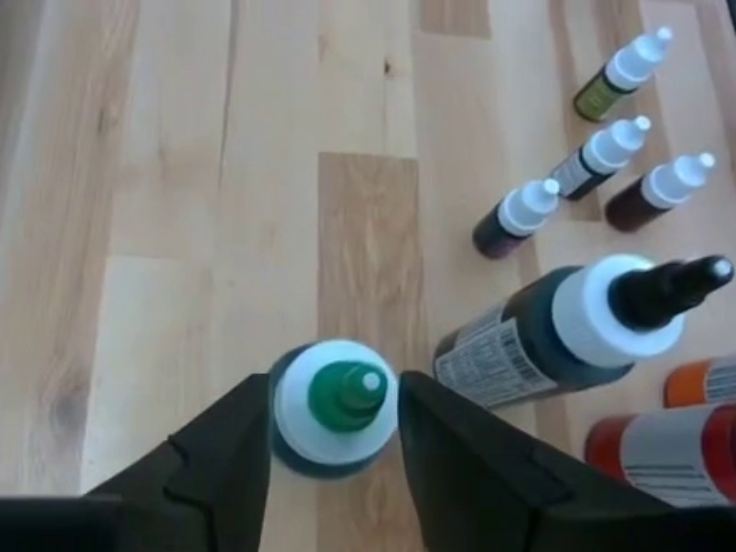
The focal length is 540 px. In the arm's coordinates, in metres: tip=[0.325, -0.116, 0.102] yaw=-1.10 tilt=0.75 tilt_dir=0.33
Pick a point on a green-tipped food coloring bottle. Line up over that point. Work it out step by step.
Green-tipped food coloring bottle: pixel (332, 407)
Where the gripper would land: (340, 399)
Gap right in the picture: about -0.002 m
Gap up in the picture: about -0.001 m
Picture right, in the arm's axes = (cos(yaw), sin(yaw)) = (cos(-1.10), sin(-1.10)) = (0.454, -0.891)
Picture up, in the arm's axes = (-sin(yaw), cos(yaw)) = (0.891, 0.454)
Move = gap right * picture right + gap up * picture up = -0.002 * (0.454, -0.891) + (-0.001) * (0.891, 0.454) = (-0.002, 0.001) m
Goal = tip + move = (0.325, -0.116) + (-0.002, 0.001) = (0.323, -0.115) m
Distance to move = sqrt((-0.002)^2 + 0.001^2) = 0.002 m
Lined up before moving (within 0.02 m)? 0.002 < 0.02, so yes
